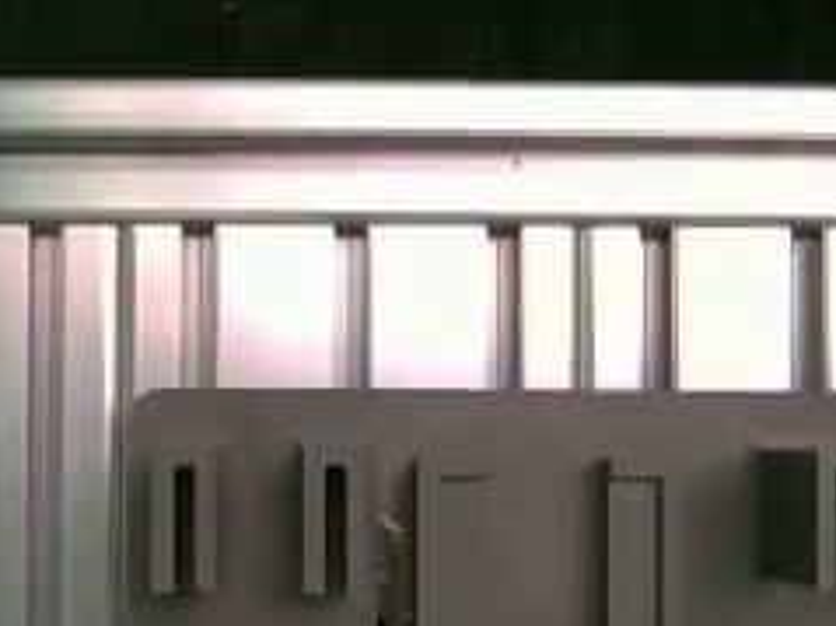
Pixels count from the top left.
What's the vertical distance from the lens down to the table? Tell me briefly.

It's 35.6 centimetres up.

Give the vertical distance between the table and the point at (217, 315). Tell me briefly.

It's 0.0 centimetres up.

